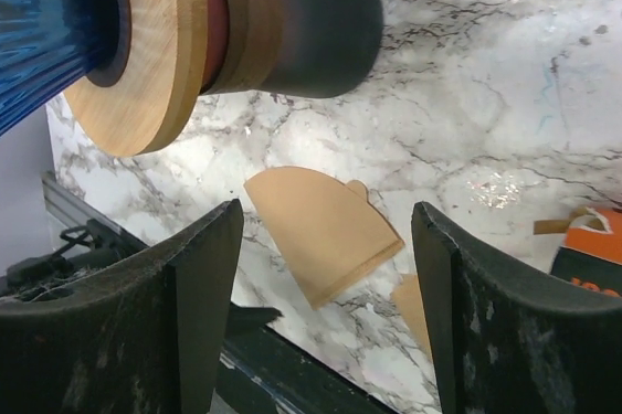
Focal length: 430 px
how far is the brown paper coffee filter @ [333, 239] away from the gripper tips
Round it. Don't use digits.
seventeen centimetres

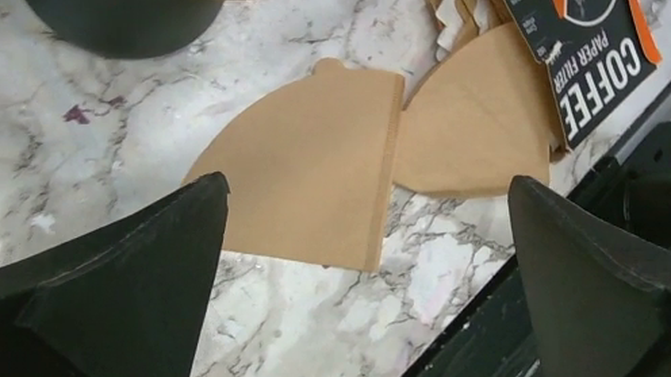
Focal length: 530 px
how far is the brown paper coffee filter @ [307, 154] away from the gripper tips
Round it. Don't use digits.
fourteen centimetres

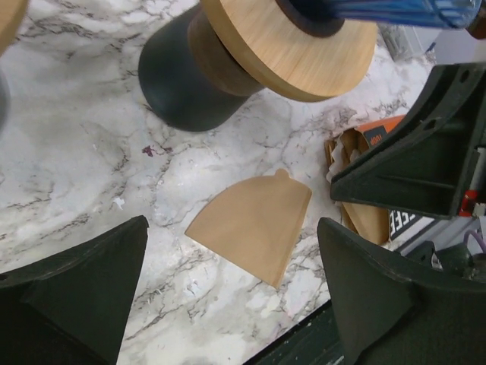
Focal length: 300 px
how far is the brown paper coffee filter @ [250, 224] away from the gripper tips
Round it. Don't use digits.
fifteen centimetres

